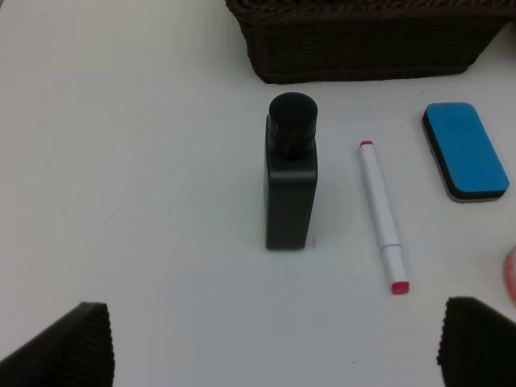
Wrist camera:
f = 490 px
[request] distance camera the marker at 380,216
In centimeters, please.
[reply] It's roughly 42.1 cm from the lens.
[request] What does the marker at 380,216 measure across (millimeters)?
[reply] 17 mm wide.
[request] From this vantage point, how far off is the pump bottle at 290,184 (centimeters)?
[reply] Its depth is about 33.3 cm.
